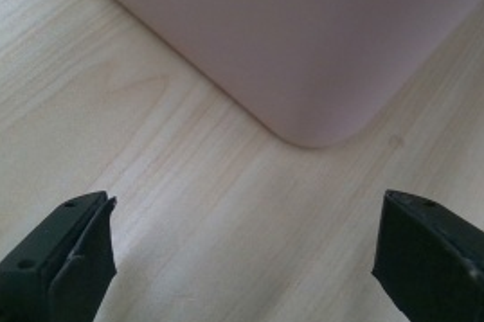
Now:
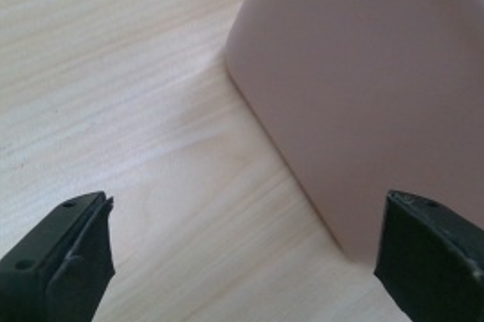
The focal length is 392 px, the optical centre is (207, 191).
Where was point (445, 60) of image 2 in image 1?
out of view
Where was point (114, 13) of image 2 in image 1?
out of view
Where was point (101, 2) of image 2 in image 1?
out of view
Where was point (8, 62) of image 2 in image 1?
out of view
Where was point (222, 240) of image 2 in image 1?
out of view
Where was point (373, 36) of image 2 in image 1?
out of view
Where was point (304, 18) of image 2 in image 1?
out of view
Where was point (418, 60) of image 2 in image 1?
out of view
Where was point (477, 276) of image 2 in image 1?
on the gripper
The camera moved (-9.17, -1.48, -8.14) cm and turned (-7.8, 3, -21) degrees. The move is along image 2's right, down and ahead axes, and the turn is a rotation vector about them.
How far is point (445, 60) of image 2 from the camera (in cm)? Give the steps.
Match in image 1: out of view, so can't triangulate
Depth by eye ≈ 10.3 cm
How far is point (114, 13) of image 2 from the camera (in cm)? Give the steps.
Match in image 1: out of view, so can't triangulate
Depth by eye ≈ 20.0 cm
